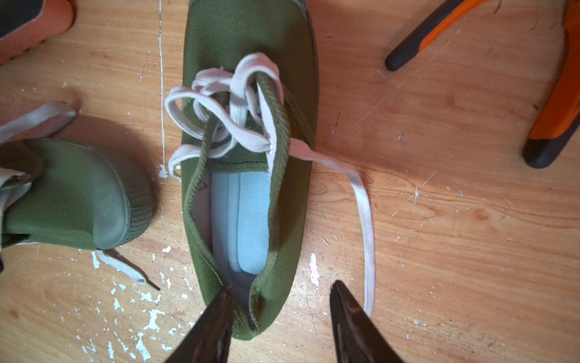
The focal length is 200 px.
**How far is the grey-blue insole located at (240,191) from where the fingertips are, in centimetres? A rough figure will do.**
9 centimetres

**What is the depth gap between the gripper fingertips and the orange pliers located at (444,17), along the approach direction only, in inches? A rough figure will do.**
4 inches

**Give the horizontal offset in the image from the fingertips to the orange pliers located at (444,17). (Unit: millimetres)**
104 millimetres to the right

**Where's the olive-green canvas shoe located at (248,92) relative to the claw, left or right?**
Left

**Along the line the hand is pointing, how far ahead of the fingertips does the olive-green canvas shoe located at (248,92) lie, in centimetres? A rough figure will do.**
4 centimetres

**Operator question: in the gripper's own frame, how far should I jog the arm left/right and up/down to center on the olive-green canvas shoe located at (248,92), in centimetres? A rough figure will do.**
2 centimetres to the left / 8 centimetres up

